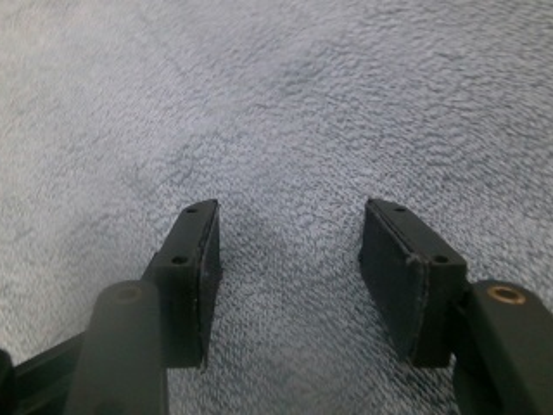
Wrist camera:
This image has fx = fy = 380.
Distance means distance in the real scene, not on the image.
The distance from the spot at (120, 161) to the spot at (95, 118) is 1.2 inches.
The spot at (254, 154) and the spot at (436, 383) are 4.0 inches apart.
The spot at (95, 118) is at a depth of 7.1 inches.
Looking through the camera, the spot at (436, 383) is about 3.7 inches away.
